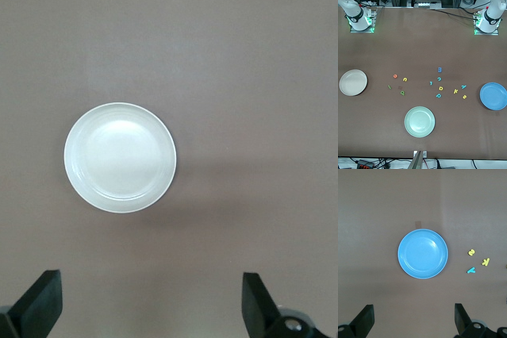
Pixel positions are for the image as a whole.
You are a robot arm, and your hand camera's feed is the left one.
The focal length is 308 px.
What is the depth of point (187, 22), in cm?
52.6
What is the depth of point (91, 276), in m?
0.610
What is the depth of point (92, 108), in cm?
55.1
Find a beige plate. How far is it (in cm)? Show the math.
Pixel: (120, 157)
Edge pixels: (63, 158), (176, 158)
Span in pixels = 176 - 63 = 113 px
True span: about 20.0 cm
Distance = focal length * true span / span in pixels = 308 * 20.0 / 113 = 54.5 cm
